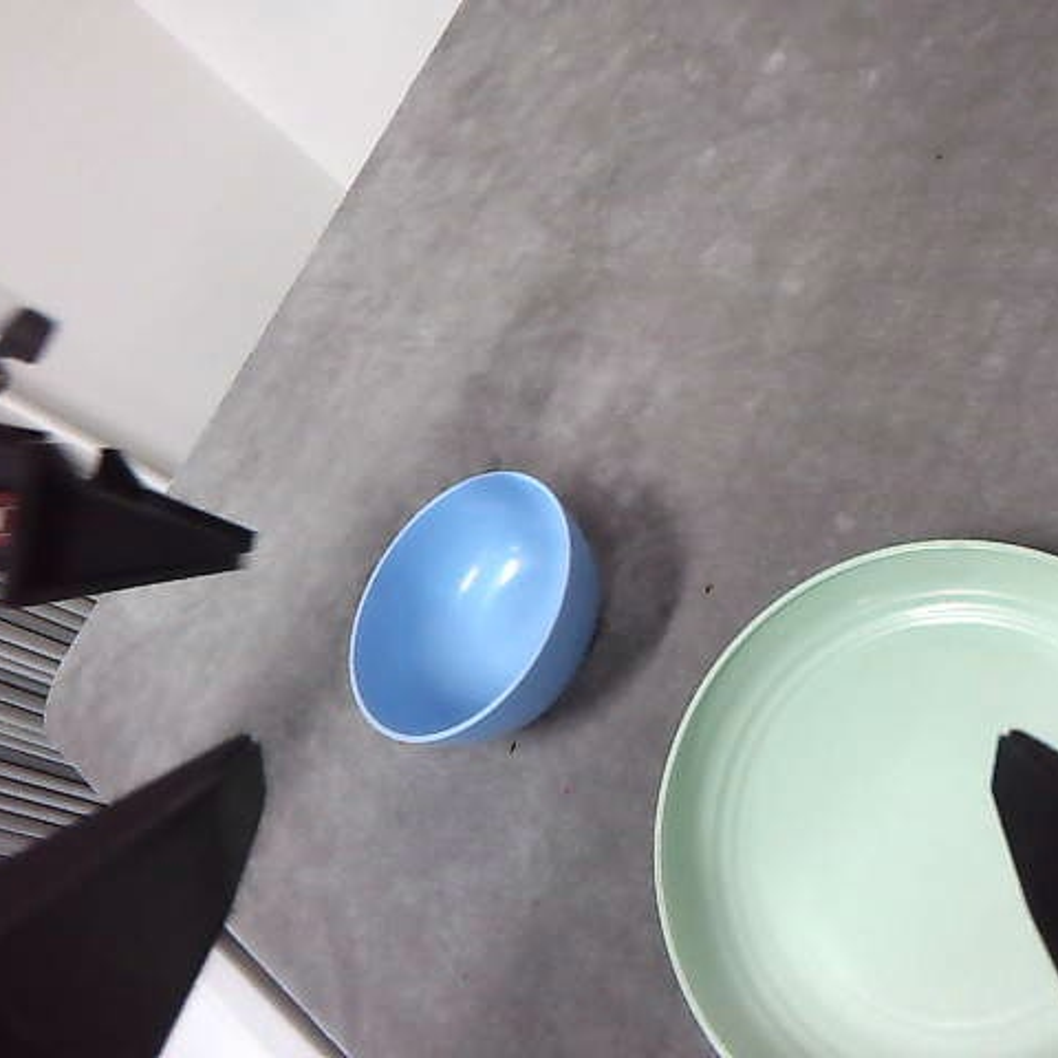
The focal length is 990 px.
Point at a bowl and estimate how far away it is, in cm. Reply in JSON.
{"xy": [470, 609], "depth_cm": 51.4}
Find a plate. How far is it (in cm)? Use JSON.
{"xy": [959, 805], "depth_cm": 33.9}
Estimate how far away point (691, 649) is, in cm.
43.5
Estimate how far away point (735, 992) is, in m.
0.349
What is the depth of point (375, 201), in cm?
82.5
